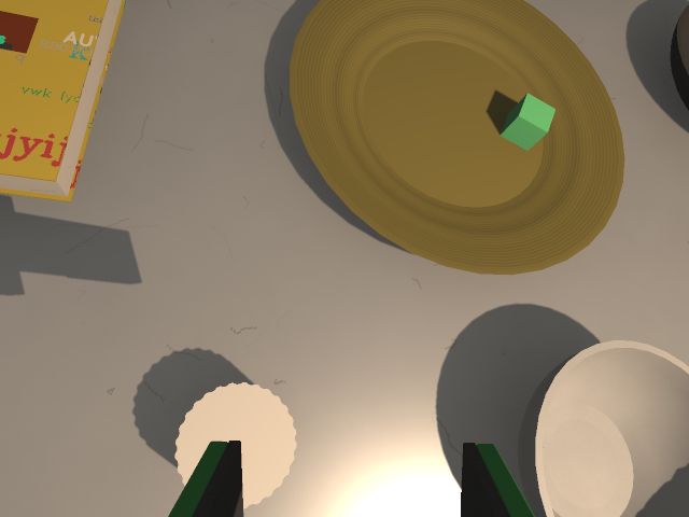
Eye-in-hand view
> For a straight-on approach to the plate near column 439, row 124, what lateral and vertical repositioning does the gripper need first (centimetres)? Round it. Tell me briefly.
Move 5 centimeters right and 9 centimeters up.
> Looking at this frame, should the TCP go left to align with the cube near column 528, row 122?
No
> How far apart are the jaw tips and the cap near column 245, row 424 (centimetres)? Round it. Tell me briefly.
Estimated at 9 centimeters.
> Looking down the gripper's axis, how far ahead of the tips is the plate near column 439, row 124 (centimetres)? Round it. Tell me briefly.
Looks like 19 centimeters.
> If the end effector wanted to touch pixel column 444, row 229, how should it shift along each of its own axes (centimetres)? Round it. Tell me briefly.
The move is 4 centimeters right, 3 centimeters up and 15 centimeters forward.
